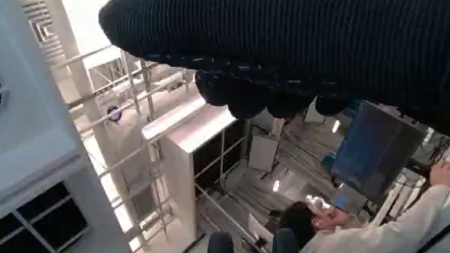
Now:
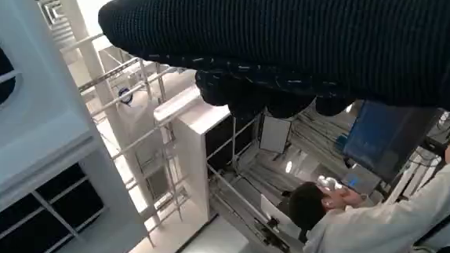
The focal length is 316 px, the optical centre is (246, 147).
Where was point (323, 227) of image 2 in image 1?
[313, 248]
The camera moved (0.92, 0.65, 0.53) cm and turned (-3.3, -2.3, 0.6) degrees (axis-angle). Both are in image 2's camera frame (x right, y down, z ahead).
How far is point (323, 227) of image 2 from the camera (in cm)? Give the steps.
Same point in image 1: (313, 248)
Lens distortion: small
Corrected for the turn = (313, 248) rotated by (3.3, 2.3, -0.6) degrees = (326, 228)
Shift in x = 326 − 323 = 3 px, too small to triangulate
Depth by eye ≈ 114.2 cm
